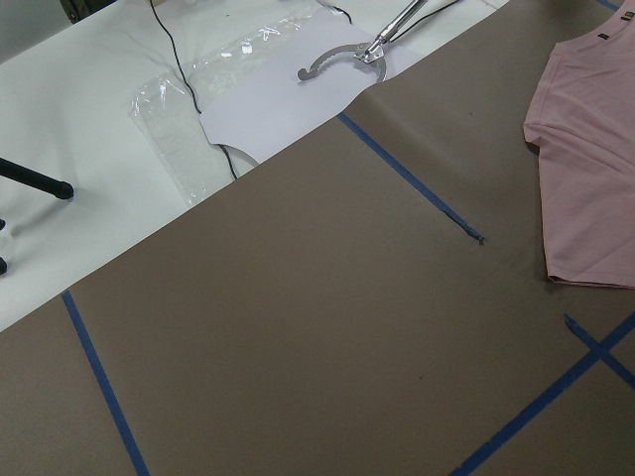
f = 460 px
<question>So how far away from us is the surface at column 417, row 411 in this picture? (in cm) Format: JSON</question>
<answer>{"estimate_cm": 42.2}</answer>
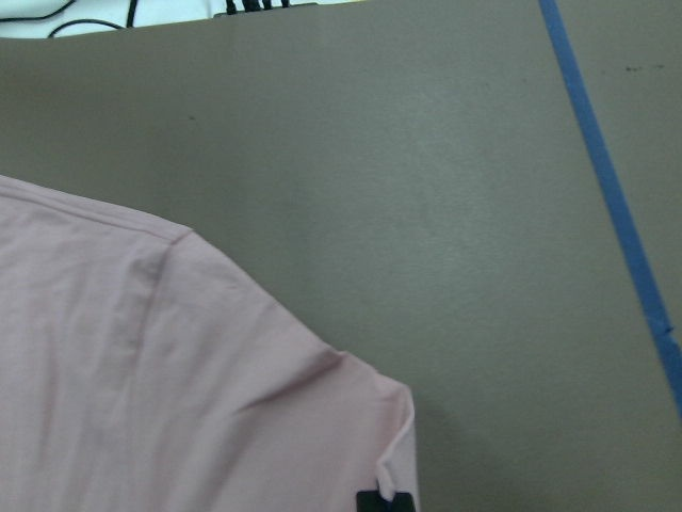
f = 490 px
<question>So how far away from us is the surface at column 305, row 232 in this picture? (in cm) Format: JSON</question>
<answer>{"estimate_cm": 25.0}</answer>
